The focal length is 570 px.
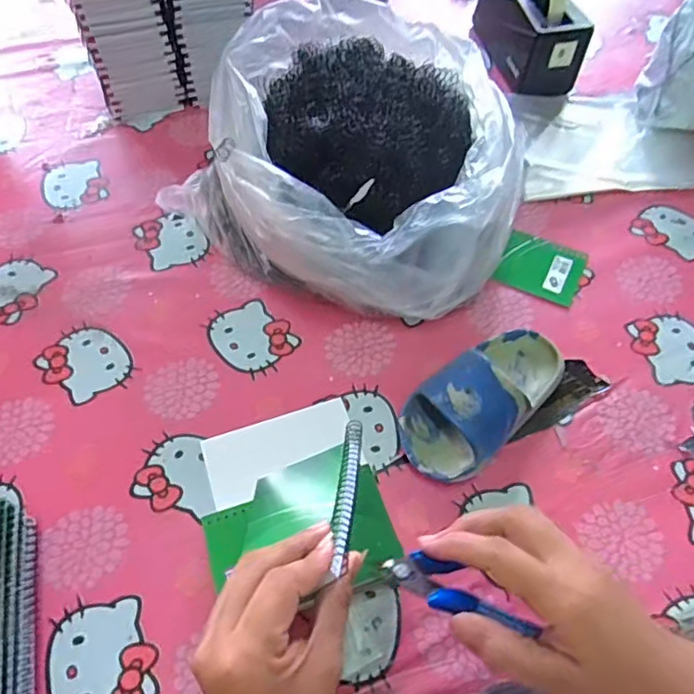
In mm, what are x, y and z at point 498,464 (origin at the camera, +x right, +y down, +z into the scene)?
(130, 101, 489)

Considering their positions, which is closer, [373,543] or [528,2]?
[373,543]

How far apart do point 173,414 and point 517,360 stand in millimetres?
318

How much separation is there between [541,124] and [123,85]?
54.2 centimetres

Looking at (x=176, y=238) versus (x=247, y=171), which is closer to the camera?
(x=247, y=171)

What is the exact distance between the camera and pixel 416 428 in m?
0.492

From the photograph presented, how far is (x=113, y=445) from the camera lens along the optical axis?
492 millimetres

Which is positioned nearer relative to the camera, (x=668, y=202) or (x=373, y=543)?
(x=373, y=543)

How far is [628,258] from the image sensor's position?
62.5cm

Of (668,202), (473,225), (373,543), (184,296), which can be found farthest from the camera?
(668,202)

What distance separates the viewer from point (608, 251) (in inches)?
24.93

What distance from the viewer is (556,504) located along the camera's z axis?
18.42 inches

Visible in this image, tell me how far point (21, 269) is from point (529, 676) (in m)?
0.588

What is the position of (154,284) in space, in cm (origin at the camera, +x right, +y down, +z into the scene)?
(-20.0, -6.5, 58.9)

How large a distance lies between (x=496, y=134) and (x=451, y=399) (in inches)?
10.40

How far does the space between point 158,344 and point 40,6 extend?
693 mm

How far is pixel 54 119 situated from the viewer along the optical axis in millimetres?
731

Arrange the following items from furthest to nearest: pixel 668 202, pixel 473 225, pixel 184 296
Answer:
1. pixel 668 202
2. pixel 184 296
3. pixel 473 225

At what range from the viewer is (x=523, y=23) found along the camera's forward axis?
74.1 cm

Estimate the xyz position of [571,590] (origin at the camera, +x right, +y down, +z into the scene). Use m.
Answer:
(0.106, 0.114, 0.268)

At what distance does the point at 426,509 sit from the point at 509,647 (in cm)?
19.0

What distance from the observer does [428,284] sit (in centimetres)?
52.4

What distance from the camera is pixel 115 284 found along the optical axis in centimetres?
58.6
